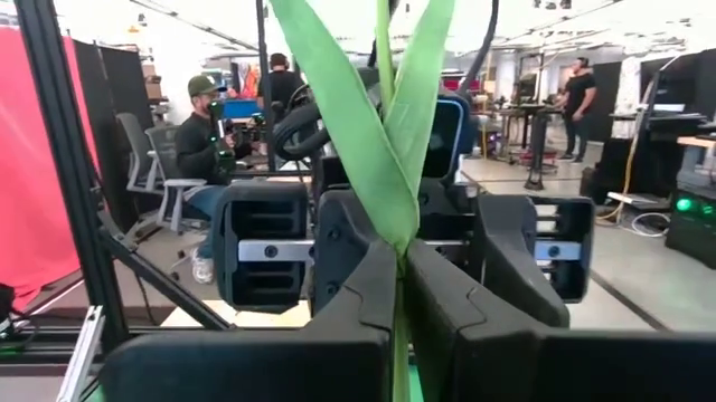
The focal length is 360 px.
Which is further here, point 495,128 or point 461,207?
point 495,128

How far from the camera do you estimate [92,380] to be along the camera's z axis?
1.762 ft

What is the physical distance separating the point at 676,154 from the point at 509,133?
2311mm

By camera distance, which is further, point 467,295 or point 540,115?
point 540,115

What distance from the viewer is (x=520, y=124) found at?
198.88 inches

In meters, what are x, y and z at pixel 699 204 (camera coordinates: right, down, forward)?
(2.417, 0.052, 2.524)

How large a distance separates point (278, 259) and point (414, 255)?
0.089 meters

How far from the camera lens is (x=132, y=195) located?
337.5 cm

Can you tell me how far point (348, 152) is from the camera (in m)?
0.110

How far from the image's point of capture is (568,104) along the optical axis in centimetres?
465.0

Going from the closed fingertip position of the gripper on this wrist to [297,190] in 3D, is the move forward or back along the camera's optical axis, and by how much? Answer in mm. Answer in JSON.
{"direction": "forward", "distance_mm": 59}

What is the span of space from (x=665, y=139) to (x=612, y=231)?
878mm

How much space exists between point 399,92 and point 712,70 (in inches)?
158.81

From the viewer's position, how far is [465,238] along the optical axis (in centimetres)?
17.7

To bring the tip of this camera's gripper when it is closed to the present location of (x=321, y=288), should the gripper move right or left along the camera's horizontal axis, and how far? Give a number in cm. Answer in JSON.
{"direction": "left", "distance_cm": 2.5}

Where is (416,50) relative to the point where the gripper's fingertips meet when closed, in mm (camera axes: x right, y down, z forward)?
(9, -65, 5)

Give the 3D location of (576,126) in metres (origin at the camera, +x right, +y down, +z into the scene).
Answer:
(2.833, -0.916, 4.622)

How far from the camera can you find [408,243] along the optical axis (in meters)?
0.099

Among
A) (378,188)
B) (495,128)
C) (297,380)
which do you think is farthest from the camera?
(495,128)

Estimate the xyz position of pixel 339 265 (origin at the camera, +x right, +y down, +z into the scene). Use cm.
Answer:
(-0.7, 2.8, 15.2)

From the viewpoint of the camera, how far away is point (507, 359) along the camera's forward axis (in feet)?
0.146

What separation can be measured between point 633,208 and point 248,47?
15.737ft

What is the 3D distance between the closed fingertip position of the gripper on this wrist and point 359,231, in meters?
0.041

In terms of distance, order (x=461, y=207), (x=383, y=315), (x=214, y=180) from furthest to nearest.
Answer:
(x=214, y=180) > (x=461, y=207) > (x=383, y=315)

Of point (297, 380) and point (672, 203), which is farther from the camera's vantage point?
point (672, 203)

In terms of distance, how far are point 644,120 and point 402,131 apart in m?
3.904

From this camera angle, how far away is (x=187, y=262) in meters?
2.686
